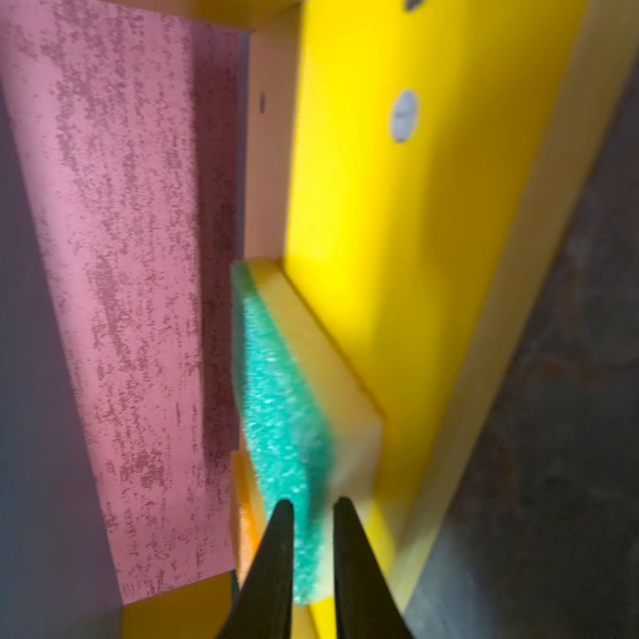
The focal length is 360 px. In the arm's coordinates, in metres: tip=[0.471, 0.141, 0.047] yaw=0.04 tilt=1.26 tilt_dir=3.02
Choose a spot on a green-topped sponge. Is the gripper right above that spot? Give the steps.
Green-topped sponge: at (310, 420)
Going straight down, the gripper lands at: (319, 511)
Error right in the image: about -0.007 m
Error up in the image: about 0.022 m
Image right, in the arm's axes = (cos(yaw), sin(yaw)) = (cos(0.04), sin(0.04)) = (0.999, 0.040)
Image up, in the arm's axes = (-sin(yaw), cos(yaw)) = (-0.040, 0.999)
Move = error right * image right + error up * image up = -0.007 * (0.999, 0.040) + 0.022 * (-0.040, 0.999) = (-0.008, 0.022) m
New position = tip + move = (0.471, 0.141) + (-0.008, 0.022) = (0.463, 0.163) m
Distance to move = sqrt((-0.008)^2 + 0.022^2) = 0.023 m
Lined up (within 0.02 m)? 0.023 >= 0.02, so no
